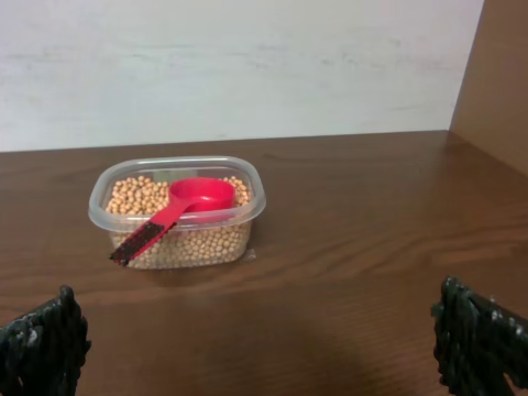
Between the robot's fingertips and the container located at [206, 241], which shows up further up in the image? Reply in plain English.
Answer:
In the image, the container located at [206, 241] appears further up.
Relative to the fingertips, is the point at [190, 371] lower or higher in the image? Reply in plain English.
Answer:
The point at [190, 371] is lower in the image.
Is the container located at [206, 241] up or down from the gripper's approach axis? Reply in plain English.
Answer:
In the gripper frame, pointing straight at the container located at [206, 241] requires the gripper to move down.
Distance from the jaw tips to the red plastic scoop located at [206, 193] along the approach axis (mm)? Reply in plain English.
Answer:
About 257 mm.
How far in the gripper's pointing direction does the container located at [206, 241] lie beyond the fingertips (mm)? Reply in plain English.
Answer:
About 205 mm.
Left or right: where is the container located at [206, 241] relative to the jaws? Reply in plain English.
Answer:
Left!
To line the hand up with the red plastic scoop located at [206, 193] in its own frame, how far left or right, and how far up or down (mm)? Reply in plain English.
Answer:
You'd move 49 mm to the left and 76 mm down.
